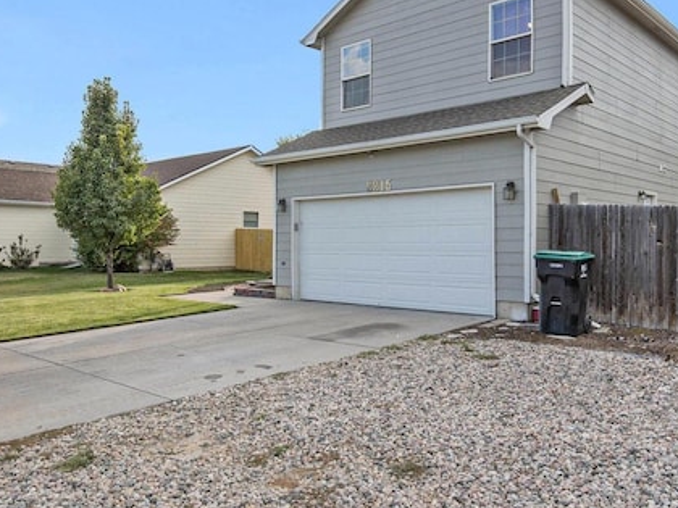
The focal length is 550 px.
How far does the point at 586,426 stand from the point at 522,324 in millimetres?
4288

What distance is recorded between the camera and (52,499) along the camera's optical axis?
3.12 metres

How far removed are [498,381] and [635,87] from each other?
859 centimetres

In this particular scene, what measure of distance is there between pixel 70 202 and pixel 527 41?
12.2 metres

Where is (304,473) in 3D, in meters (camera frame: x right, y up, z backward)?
(-0.19, -1.27, -3.29)

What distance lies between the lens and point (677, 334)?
23.3 feet

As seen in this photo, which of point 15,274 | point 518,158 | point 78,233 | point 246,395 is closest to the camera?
point 246,395

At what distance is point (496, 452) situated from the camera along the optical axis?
3417 mm

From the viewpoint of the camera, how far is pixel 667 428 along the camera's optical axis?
12.2 ft

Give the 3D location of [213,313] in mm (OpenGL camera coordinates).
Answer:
(-2189, -1049, -10122)

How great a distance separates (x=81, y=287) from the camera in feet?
52.6

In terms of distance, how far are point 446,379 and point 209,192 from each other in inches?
731

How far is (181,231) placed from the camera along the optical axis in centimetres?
2168

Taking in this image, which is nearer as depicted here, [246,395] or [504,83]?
[246,395]

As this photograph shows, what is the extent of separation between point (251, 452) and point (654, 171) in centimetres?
1116

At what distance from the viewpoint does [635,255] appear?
25.0 ft

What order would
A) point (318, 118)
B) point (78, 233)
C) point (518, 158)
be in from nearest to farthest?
point (518, 158) → point (318, 118) → point (78, 233)

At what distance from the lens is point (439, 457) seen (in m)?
3.39

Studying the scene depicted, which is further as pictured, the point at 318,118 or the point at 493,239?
the point at 318,118

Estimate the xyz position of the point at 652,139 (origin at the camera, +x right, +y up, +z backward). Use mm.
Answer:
(6843, 2494, -11350)

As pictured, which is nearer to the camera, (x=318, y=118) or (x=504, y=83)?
(x=504, y=83)

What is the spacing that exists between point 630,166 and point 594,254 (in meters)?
3.69

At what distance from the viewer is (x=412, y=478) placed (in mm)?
3121
